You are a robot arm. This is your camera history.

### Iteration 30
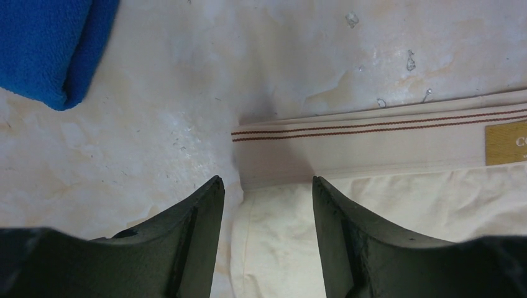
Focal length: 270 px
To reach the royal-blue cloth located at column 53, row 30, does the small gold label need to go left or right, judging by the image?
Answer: left
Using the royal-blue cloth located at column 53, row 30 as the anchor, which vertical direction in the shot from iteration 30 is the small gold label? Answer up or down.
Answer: down

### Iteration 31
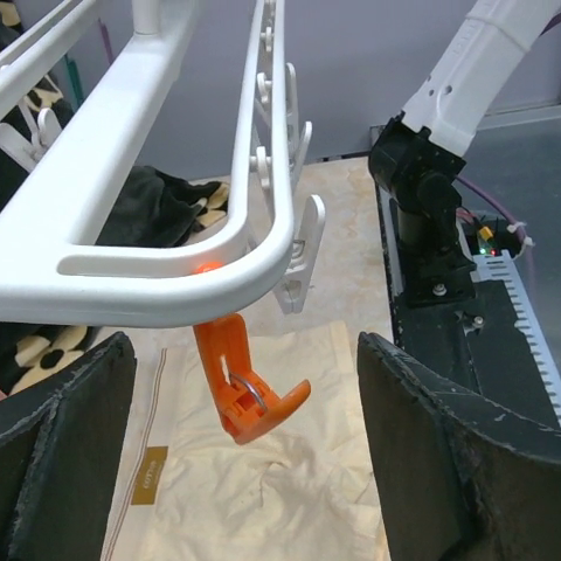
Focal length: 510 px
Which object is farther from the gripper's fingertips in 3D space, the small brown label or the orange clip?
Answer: the small brown label
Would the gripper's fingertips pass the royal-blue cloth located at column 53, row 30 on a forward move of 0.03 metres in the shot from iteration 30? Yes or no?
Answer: no
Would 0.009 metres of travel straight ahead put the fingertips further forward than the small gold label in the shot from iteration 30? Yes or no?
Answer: no
